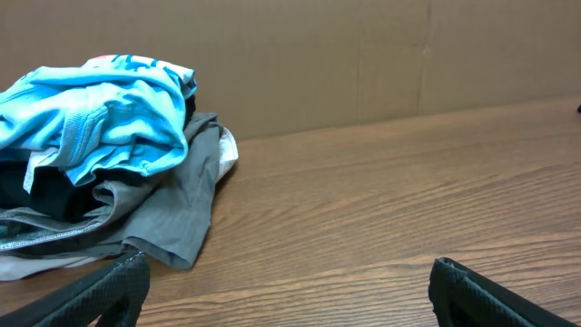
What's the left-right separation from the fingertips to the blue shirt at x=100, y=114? 0.175 m to the left.
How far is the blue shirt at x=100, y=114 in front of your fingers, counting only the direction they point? 0.189 m.
